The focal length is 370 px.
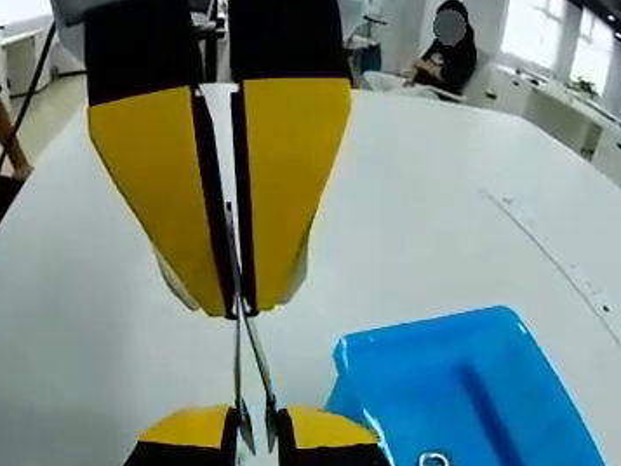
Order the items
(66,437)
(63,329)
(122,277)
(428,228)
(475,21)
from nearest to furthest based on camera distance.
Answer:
(66,437)
(63,329)
(122,277)
(428,228)
(475,21)

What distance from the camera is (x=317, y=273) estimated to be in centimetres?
28.2

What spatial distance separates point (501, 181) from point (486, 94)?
3.709 meters

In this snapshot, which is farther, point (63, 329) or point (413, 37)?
point (413, 37)

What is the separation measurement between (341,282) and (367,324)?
0.043m

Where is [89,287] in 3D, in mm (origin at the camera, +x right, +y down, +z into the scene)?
(-157, 39, 228)

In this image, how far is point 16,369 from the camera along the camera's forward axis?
0.161m

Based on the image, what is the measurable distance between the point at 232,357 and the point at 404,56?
476.0 centimetres

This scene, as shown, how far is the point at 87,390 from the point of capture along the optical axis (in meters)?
0.167

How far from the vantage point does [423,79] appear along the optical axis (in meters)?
2.174

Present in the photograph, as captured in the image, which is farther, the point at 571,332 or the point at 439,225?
the point at 439,225

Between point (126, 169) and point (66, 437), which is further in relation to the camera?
point (66, 437)

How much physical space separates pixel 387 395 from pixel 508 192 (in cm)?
39.6

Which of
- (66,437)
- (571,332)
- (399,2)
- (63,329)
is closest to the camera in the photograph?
(66,437)

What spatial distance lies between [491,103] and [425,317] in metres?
3.955

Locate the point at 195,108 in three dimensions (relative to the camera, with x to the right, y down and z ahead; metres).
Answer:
(-0.020, -0.022, 0.061)

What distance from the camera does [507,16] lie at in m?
3.640

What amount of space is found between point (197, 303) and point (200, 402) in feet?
0.455

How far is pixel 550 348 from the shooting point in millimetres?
248

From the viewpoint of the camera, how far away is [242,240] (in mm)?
71

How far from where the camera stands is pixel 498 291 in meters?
0.297

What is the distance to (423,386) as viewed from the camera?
20.7 centimetres

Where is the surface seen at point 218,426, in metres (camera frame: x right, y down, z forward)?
(-0.023, 0.051, 0.085)
